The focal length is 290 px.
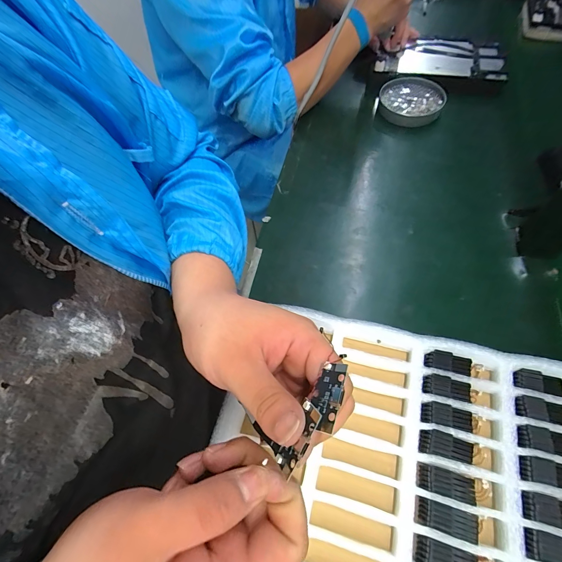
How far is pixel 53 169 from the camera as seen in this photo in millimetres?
155

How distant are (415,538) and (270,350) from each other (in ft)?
0.648

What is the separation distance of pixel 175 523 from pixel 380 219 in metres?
0.417

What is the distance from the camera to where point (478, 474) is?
9.51 inches

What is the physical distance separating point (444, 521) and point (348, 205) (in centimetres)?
38.2

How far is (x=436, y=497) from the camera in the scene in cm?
23.5

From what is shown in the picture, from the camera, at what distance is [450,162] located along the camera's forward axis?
19.76 inches

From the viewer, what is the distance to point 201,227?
10.19 inches

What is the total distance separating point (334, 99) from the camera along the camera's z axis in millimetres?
597

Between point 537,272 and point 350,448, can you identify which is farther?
point 537,272

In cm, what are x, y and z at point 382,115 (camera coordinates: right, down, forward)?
(18.8, -30.5, 54.1)

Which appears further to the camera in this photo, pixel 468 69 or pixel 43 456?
pixel 468 69

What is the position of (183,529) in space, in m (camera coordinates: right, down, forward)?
(-0.043, 0.110, 0.130)

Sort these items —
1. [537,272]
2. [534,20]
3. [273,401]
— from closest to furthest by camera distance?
[273,401] → [537,272] → [534,20]

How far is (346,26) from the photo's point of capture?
19.95 inches

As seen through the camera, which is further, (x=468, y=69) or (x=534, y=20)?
(x=534, y=20)

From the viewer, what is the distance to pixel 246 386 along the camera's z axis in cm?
16.1

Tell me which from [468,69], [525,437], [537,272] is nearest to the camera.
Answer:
[525,437]

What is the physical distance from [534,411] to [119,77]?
44.2cm

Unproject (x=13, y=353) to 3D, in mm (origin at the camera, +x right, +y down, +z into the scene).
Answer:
(-148, 40, 162)

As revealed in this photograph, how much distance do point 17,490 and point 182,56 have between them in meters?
0.683

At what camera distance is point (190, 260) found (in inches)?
9.42

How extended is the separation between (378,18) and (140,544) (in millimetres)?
751
